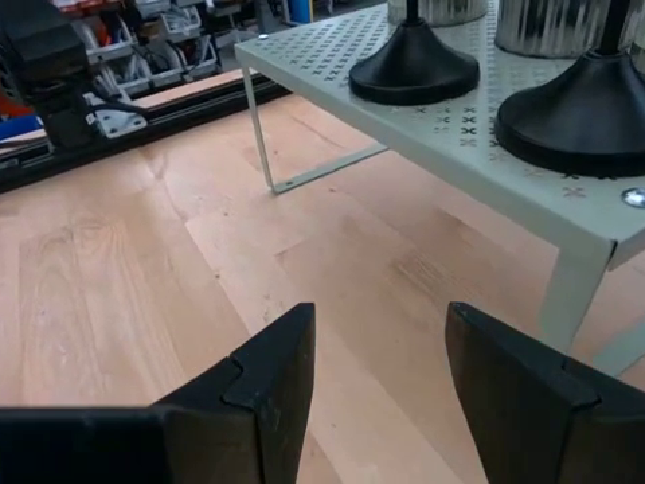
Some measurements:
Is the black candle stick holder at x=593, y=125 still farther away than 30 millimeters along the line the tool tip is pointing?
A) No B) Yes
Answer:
B) Yes
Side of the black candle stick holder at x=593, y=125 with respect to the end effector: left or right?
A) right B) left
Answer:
A) right
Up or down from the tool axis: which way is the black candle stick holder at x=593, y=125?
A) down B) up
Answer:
B) up
